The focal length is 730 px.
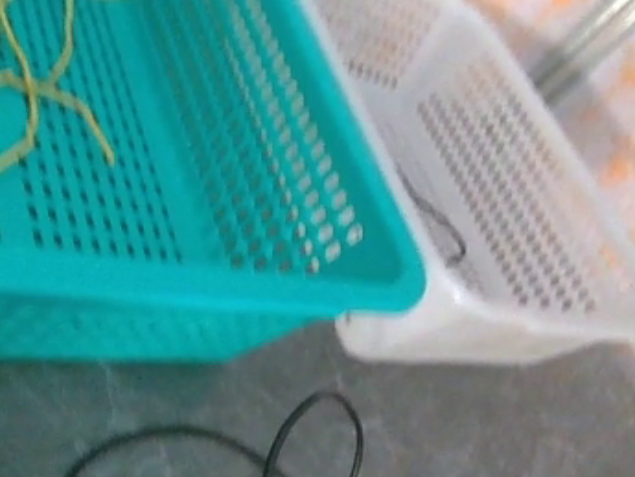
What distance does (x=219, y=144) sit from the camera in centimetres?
41.0

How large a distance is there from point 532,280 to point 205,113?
282mm

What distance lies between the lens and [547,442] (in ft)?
1.601

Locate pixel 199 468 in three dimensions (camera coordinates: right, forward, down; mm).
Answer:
(-51, 311, 100)

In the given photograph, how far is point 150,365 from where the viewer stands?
13.06 inches

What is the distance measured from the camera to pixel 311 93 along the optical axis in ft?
1.236

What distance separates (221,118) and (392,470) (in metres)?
0.215

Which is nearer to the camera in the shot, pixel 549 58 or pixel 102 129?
pixel 102 129

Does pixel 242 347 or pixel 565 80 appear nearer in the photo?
pixel 242 347

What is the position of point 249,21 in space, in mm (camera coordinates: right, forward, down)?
(-37, 421, -120)

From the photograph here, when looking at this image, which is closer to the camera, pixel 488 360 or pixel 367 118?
pixel 367 118

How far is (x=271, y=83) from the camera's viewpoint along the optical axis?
39.7 centimetres

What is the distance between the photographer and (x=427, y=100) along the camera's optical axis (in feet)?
2.161

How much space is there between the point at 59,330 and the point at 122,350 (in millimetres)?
42

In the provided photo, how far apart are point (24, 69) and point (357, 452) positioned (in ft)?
0.866

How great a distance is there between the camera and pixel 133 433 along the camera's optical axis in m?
0.301

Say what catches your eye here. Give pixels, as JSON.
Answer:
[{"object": "black cable", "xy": [323, 398]}]

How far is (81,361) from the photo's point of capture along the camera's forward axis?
0.312 m
